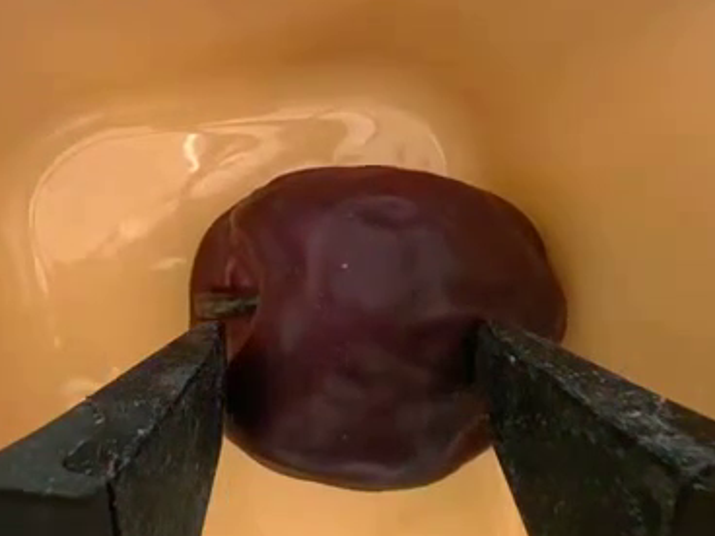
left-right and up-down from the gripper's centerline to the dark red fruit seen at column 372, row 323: 0 mm to the right, then 7 mm up
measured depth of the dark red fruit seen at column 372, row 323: 104 mm
